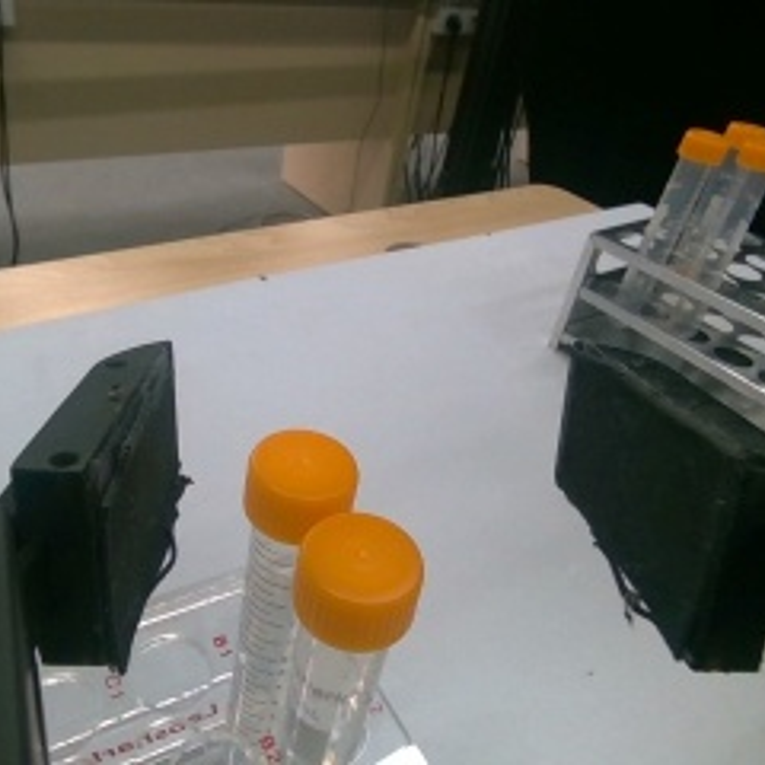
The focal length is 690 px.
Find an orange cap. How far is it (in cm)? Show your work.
Position in the image: (358, 565)
Endpoints: (340, 648), (372, 518)
Apparent size = sqrt((372 - 340)^2 + (648 - 518)^2) = 134 px
Actual size: about 2.1 cm
Depth = focal length * actual size / apparent size = 690 * 2.1 / 134 = 10.8 cm
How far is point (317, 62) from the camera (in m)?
1.602
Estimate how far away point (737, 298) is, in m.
0.321
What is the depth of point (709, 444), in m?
0.075
